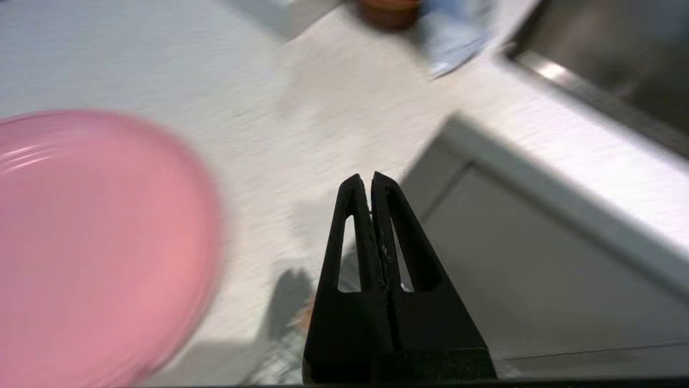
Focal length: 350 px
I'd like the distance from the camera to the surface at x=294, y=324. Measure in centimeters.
Depth: 22.6 cm.
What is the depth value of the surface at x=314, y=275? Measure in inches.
9.3 in.
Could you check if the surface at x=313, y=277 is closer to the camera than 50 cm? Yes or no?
yes
